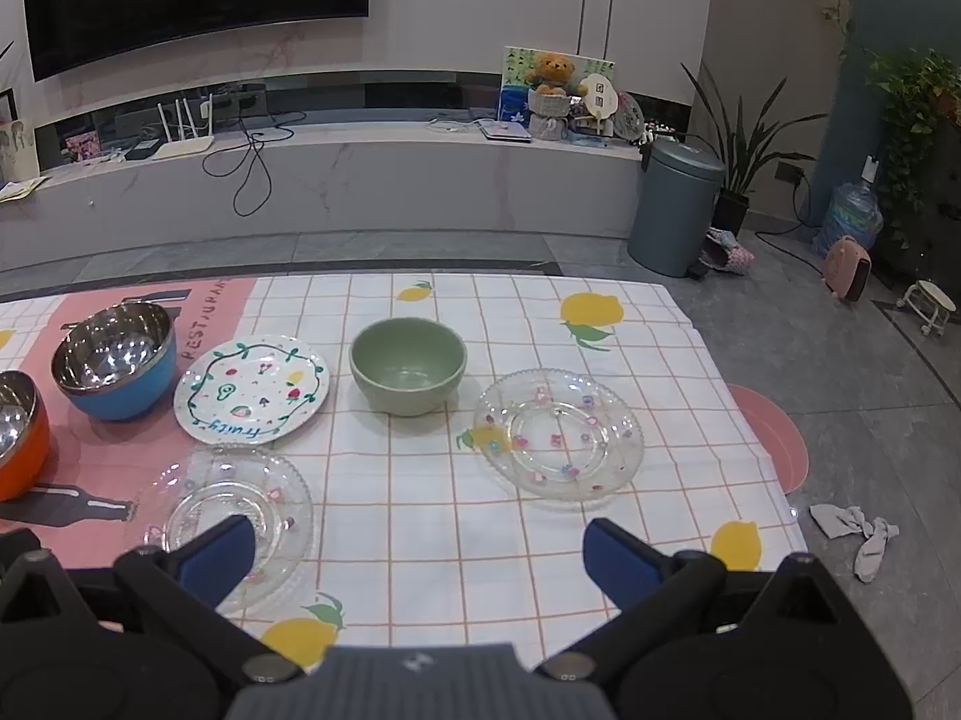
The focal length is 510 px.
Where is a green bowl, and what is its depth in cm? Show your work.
Position in the image: (406, 361)
Opposite edges: (352, 370), (465, 363)
Span in the image = √((465 - 352)² + (370 - 363)²) = 113 px
Actual span ≈ 9.7 cm
Depth = focal length · actual span / span in the image = 510 · 9.7 / 113 = 43.8 cm
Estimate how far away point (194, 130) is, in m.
1.437
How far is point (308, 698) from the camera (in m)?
0.049
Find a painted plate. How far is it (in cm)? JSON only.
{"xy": [255, 388], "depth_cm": 46.1}
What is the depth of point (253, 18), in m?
1.176
